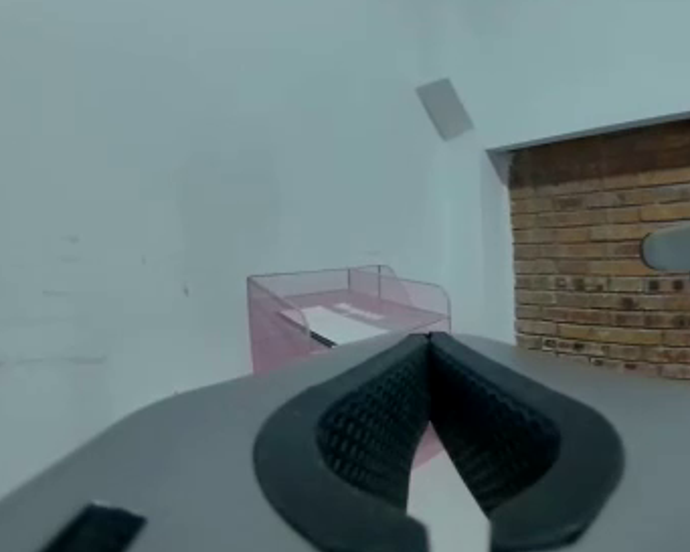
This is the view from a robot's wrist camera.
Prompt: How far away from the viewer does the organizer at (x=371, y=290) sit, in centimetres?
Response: Estimated at 69.7 cm.

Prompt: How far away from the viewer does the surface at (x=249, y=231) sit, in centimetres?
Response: Estimated at 64.4 cm.

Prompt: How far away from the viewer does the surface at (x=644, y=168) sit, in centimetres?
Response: Estimated at 59.6 cm.

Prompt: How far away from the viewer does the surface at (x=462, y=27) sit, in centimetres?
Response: Estimated at 77.8 cm.

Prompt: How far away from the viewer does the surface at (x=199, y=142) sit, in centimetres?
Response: Estimated at 55.8 cm.

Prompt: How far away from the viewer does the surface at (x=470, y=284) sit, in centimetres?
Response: Estimated at 97.8 cm.

